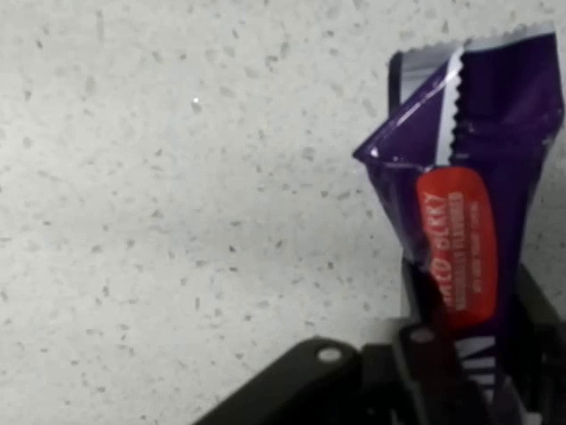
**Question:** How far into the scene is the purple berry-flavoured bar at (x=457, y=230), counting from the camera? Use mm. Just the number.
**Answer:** 136

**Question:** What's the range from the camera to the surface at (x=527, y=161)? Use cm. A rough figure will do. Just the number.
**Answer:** 13

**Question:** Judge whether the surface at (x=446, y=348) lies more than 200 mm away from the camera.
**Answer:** no

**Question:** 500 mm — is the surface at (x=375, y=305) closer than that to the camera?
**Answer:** yes

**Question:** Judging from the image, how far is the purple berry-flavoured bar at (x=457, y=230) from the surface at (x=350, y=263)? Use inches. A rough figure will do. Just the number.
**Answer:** 3

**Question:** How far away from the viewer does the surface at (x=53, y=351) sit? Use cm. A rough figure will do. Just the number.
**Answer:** 23

